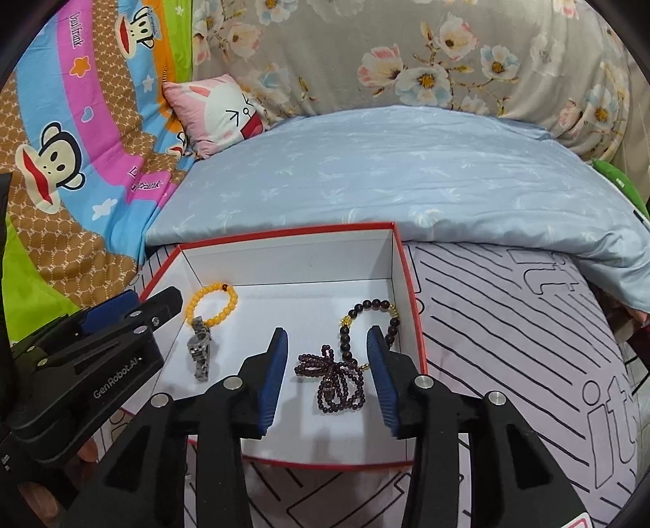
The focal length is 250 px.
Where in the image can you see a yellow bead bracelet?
(211, 303)

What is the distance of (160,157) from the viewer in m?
0.543

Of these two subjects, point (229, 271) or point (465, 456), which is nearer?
point (465, 456)

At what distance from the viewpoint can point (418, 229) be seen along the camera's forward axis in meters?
0.265

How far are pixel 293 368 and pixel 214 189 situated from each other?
0.400 meters

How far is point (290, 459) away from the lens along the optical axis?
0.132 m

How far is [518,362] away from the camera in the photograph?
0.490 ft

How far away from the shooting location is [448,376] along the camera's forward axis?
16.0cm

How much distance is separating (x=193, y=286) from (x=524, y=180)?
554 millimetres

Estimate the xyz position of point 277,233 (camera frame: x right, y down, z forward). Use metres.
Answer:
(-0.044, -0.037, 0.225)

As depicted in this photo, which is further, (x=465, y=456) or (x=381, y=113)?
(x=381, y=113)

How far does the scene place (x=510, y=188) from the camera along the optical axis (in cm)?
30.4

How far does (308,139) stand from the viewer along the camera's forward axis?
62.1cm

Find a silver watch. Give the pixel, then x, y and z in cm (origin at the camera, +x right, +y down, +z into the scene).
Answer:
(200, 345), at (-10.9, 6.3, 19.4)

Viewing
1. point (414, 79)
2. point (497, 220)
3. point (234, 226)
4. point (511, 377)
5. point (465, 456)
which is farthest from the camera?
point (414, 79)

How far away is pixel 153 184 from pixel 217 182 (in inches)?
6.70

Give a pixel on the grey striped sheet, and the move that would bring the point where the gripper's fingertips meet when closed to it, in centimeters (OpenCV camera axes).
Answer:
(508, 325), offset (16.0, 1.0, 4.7)

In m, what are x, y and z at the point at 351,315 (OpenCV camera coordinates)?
(0.022, 0.036, 0.215)

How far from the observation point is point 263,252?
24.0 centimetres

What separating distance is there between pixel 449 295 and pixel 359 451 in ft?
0.515
